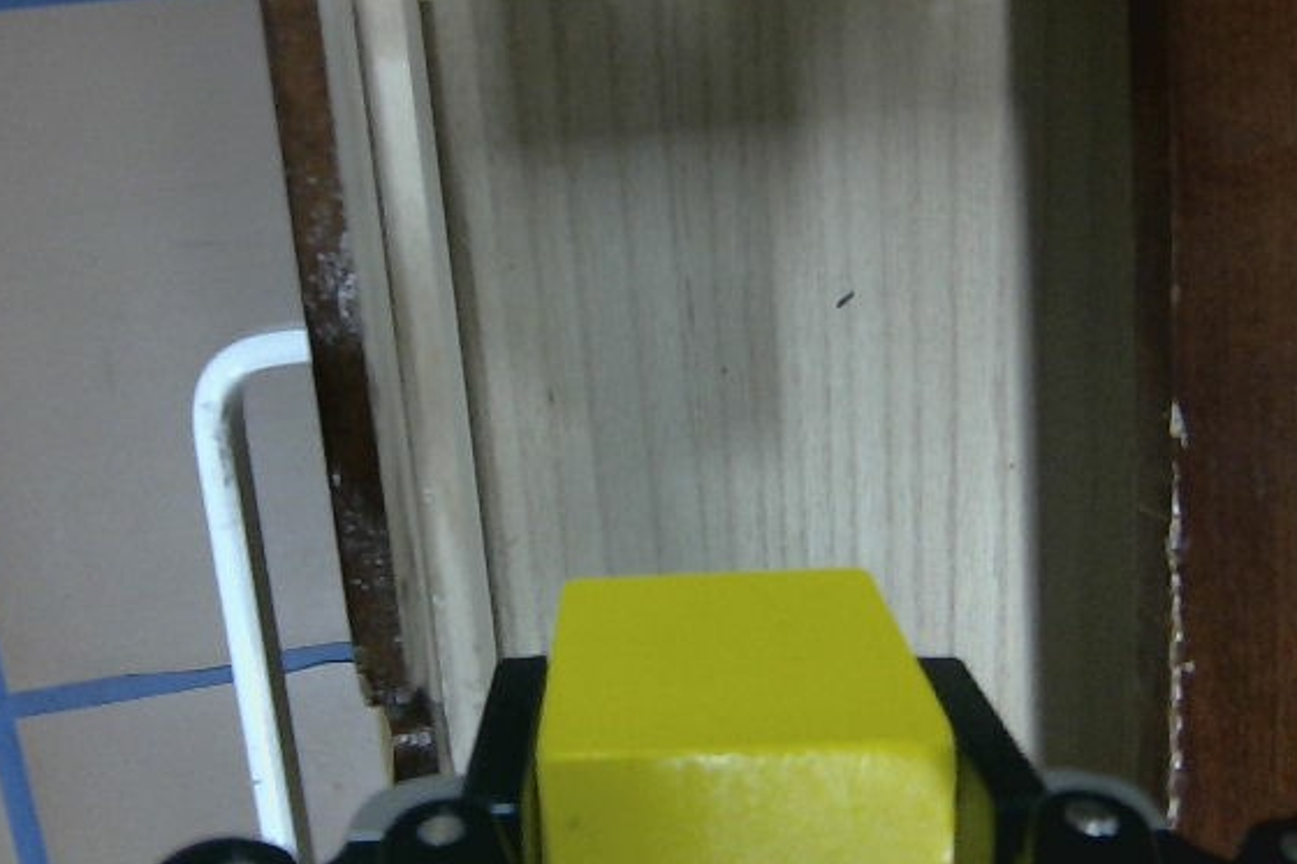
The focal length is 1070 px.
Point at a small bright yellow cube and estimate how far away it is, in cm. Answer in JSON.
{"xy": [744, 726], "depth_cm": 12.8}
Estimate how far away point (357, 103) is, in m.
0.196
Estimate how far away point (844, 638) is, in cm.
14.6
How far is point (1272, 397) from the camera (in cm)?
19.0
